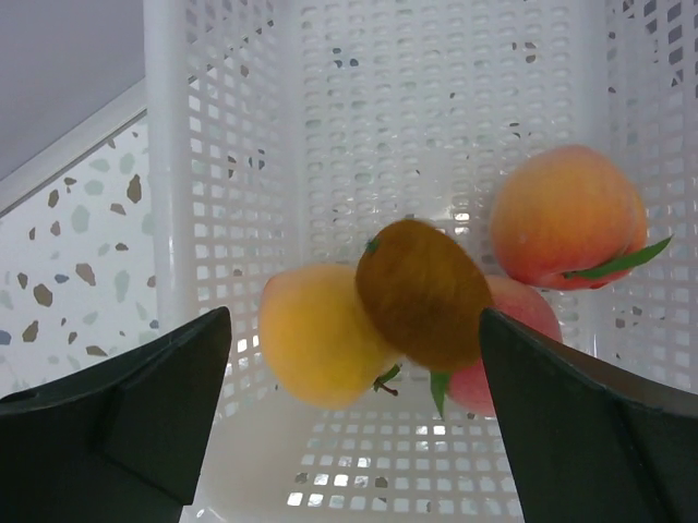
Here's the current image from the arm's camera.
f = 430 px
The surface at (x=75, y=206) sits 317 mm from the camera.
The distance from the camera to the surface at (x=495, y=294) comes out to 212 mm.
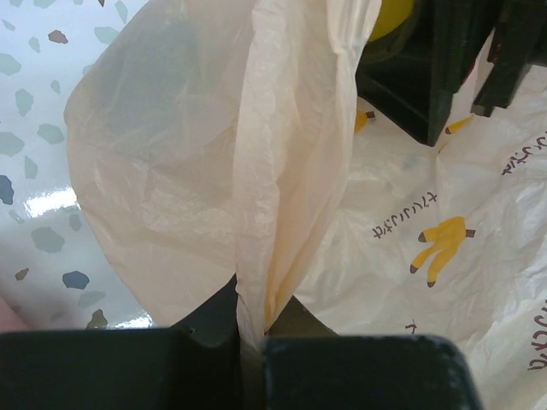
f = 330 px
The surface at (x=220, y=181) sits 241 mm from the camera.
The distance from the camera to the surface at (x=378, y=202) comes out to 282 mm.
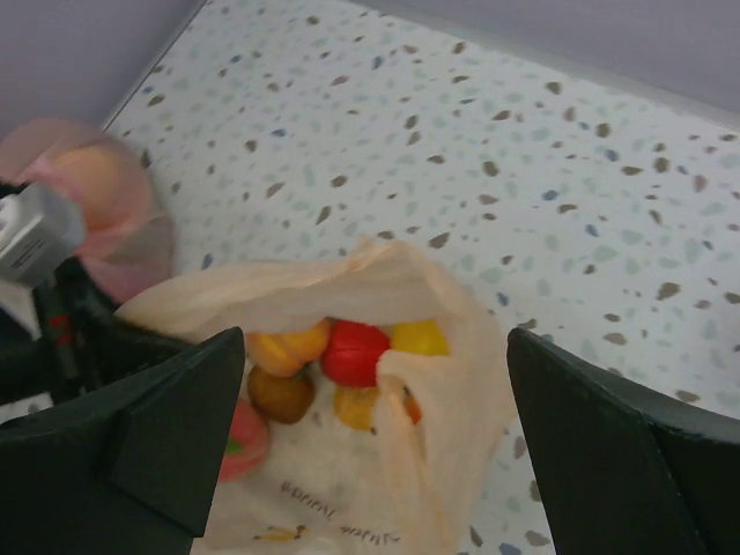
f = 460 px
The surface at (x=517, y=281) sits 465 mm from the camera.
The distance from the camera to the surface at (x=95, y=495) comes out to 72 mm.
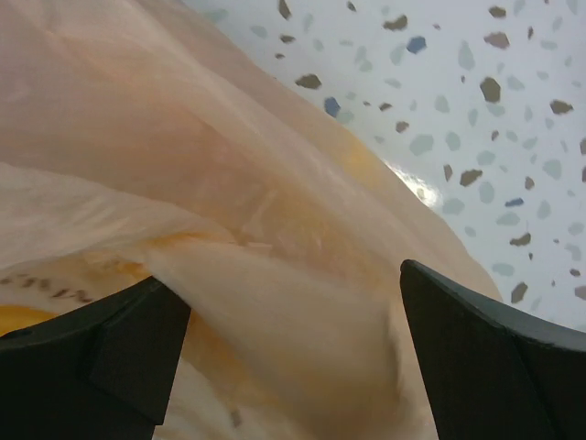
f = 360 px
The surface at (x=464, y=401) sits 92 mm from the camera.
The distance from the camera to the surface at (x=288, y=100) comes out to 275 mm.
